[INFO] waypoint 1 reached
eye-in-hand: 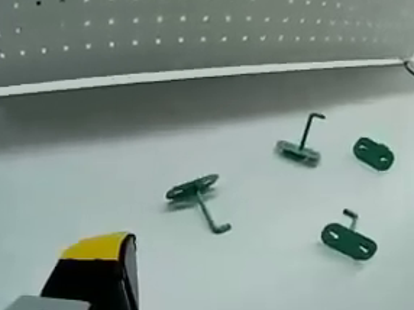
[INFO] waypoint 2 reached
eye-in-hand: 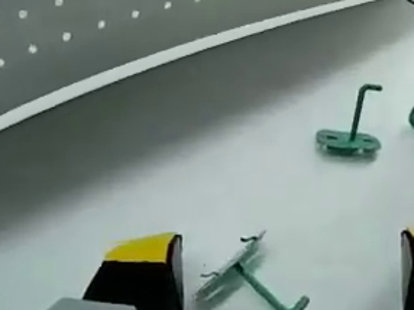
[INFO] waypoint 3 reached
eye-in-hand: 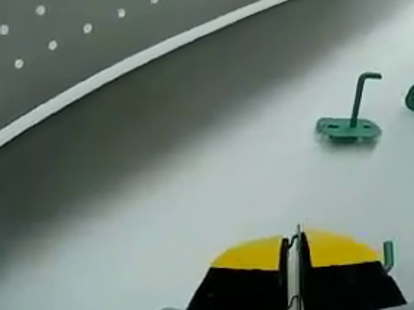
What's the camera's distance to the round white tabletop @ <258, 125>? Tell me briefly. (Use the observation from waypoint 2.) The round white tabletop @ <258, 125> has a depth from the camera of 0.204 meters.
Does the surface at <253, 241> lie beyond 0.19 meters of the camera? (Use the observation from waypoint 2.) no
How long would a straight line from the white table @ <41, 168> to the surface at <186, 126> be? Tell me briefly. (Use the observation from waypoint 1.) Taking depth into account, the white table @ <41, 168> and the surface at <186, 126> are 0.149 meters apart.
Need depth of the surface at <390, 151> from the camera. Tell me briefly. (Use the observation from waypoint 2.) The range from the camera to the surface at <390, 151> is 0.187 meters.
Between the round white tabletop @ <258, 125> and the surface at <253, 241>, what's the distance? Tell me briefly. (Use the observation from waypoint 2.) The 3D distance between the round white tabletop @ <258, 125> and the surface at <253, 241> comes to 0.085 meters.
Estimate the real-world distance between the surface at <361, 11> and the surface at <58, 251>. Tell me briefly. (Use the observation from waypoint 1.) The estimated distance from the surface at <58, 251> to the surface at <361, 11> is 0.452 meters.
